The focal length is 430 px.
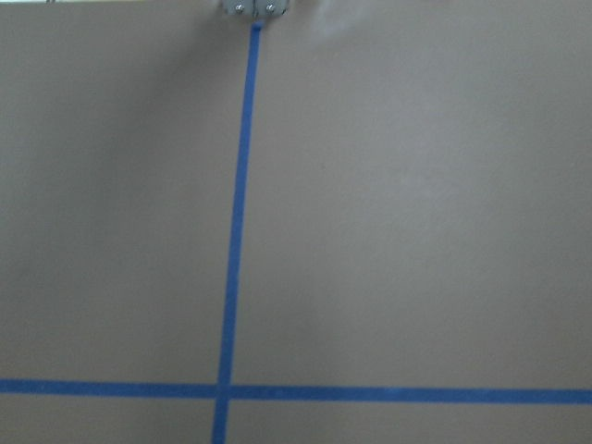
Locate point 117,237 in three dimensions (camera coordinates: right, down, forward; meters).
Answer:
(-0.155, 0.015, 0.370)

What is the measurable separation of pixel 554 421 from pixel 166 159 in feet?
1.246

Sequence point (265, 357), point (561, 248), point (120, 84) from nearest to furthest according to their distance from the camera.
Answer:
point (265, 357) < point (561, 248) < point (120, 84)

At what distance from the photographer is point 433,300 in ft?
1.131

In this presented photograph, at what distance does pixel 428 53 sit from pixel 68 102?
36.9 cm

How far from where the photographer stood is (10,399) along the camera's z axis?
322mm

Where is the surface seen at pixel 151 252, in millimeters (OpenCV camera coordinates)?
(-124, 28, 364)

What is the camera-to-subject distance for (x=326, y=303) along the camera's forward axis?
34.5cm

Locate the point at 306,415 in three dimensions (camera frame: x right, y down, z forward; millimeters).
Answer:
(8, 144, 314)

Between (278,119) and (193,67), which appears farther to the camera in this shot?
(193,67)

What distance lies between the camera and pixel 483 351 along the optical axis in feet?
1.078

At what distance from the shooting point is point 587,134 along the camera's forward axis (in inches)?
15.93

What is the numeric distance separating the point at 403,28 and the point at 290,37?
12.2cm

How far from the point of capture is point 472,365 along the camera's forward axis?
32.5 centimetres

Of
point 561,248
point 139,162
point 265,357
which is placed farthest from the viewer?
point 139,162

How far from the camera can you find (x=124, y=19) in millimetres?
466

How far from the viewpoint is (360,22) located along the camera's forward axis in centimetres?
46.0

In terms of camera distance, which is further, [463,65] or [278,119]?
[463,65]

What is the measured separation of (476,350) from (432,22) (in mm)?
341

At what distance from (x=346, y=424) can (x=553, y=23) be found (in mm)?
460

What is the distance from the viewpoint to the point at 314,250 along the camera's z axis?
0.362 m

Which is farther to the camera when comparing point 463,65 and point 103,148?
point 463,65

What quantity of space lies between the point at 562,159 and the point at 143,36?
1.436ft
